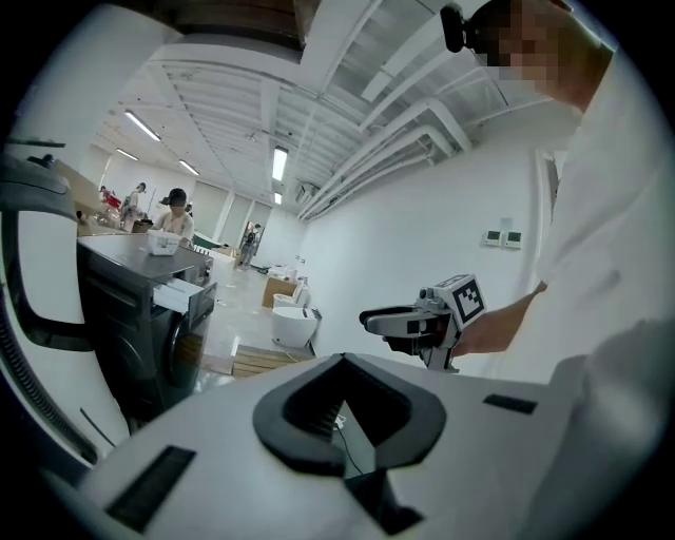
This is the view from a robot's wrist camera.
[INFO] Euclidean distance the spot at (208, 205) to the spot at (410, 185) (m): 5.65
[INFO] Euclidean distance the spot at (278, 188) to the spot at (461, 311) (m): 4.77
[INFO] Euclidean distance the spot at (401, 360) to the spot at (362, 247) (m): 1.30
[INFO] the spot at (410, 185) camera distance (m): 1.38
[INFO] estimated depth of the spot at (461, 311) (m): 0.19
[INFO] the spot at (278, 188) or the spot at (255, 312) in front: spot at (255, 312)
[INFO] the spot at (362, 247) depth (m): 1.89
[INFO] sensor-to-spot at (401, 360) distance (m): 0.96
